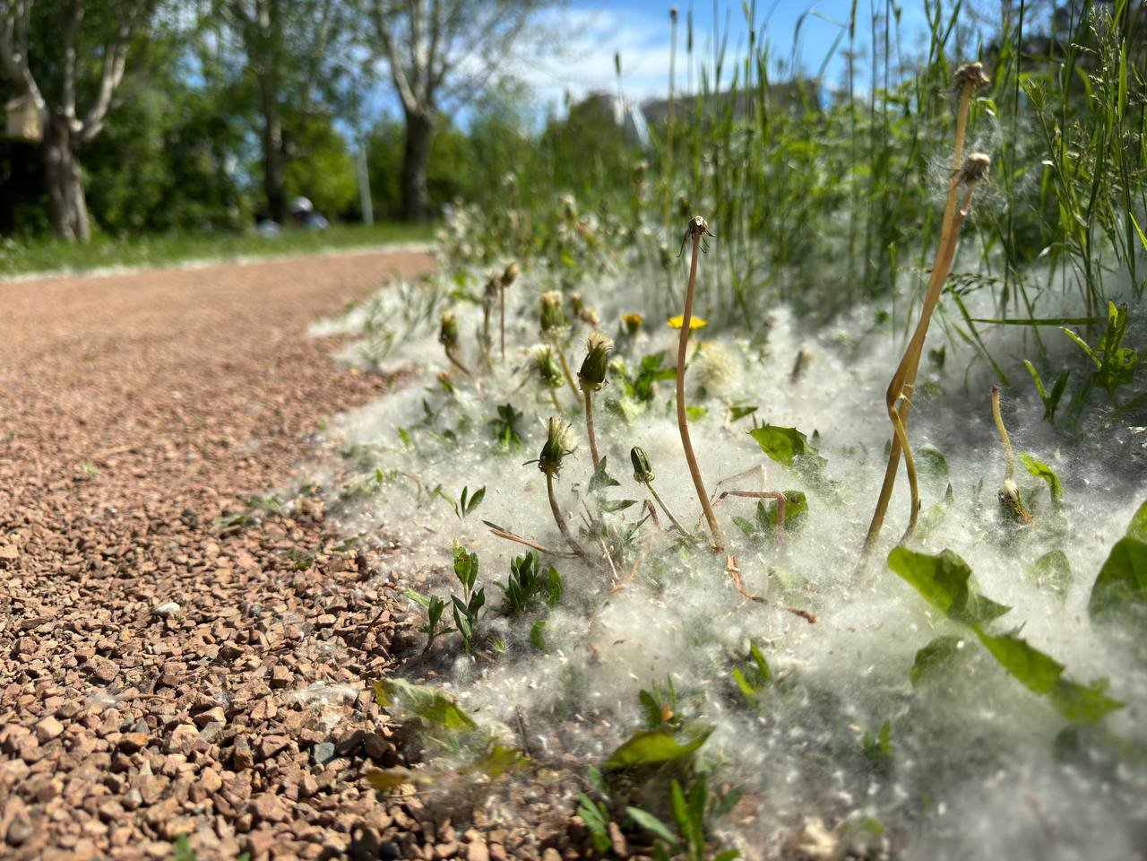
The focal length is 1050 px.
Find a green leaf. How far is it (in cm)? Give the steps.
Location: (945, 585)
Edge pixels: (892, 550), (996, 618)
Size in the image = sqrt((996 - 892)**2 + (618 - 550)**2) = 124 px
True size ~ 5.1 cm
Distance from the camera = focal length * true size / size in the image = 1050 * 5.1 / 124 = 43.2 cm
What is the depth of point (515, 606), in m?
0.513
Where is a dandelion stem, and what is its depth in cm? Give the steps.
Location: (929, 306)
Edge pixels: (867, 553), (978, 65)
Size in the image = sqrt((978 - 867)**2 + (553 - 65)**2) = 500 px
True size ~ 21.5 cm
Distance from the camera = focal length * true size / size in the image = 1050 * 21.5 / 500 = 45.1 cm
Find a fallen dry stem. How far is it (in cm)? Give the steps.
Location: (525, 541)
Edge pixels: (482, 521), (573, 558)
Size in the image = sqrt((573 - 482)**2 + (558 - 521)**2) = 98 px
True size ~ 4.8 cm
Distance from the camera = focal length * true size / size in the image = 1050 * 4.8 / 98 = 51.4 cm
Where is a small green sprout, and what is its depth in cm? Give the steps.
Location: (647, 480)
Edge pixels: (630, 449), (687, 537)
Size in the image = sqrt((687 - 630)**2 + (537 - 449)**2) = 105 px
True size ~ 5.2 cm
Distance from the camera = focal length * true size / size in the image = 1050 * 5.2 / 105 = 52.0 cm
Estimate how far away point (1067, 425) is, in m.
0.576
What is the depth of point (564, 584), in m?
0.524
